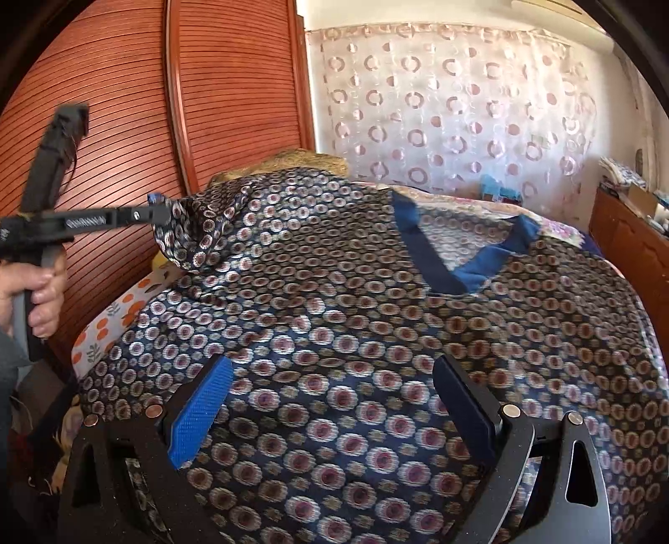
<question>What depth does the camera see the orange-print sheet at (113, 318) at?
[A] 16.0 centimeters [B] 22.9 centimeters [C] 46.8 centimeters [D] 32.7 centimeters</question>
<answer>[B]</answer>
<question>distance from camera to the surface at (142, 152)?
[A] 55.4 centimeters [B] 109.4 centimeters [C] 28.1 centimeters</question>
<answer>[A]</answer>
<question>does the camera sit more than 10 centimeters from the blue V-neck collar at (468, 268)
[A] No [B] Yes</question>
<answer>[B]</answer>
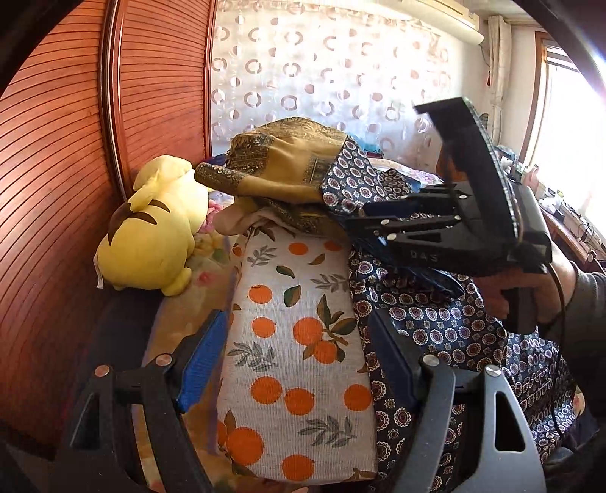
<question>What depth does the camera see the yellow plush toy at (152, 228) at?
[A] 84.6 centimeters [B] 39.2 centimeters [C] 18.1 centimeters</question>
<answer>[B]</answer>
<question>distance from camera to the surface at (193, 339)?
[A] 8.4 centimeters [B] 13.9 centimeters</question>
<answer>[A]</answer>
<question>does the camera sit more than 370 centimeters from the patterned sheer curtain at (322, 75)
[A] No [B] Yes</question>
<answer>[A]</answer>
